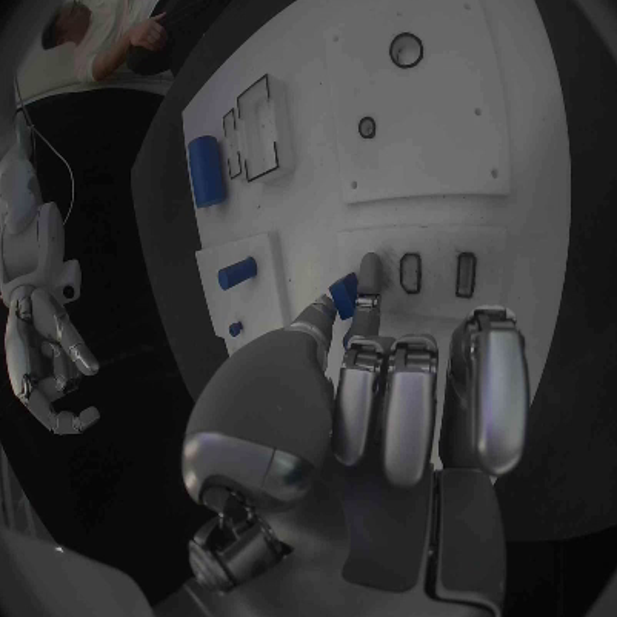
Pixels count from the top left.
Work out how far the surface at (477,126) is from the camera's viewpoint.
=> 78 millimeters from the camera.
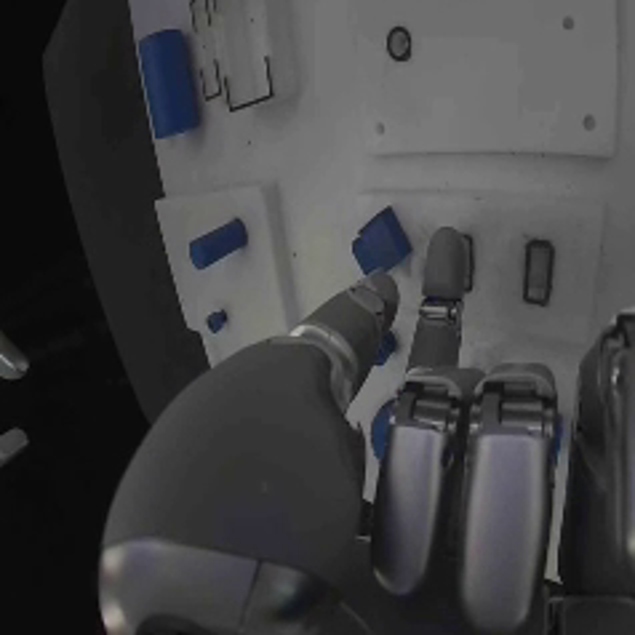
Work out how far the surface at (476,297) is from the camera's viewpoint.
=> 157 millimeters from the camera.
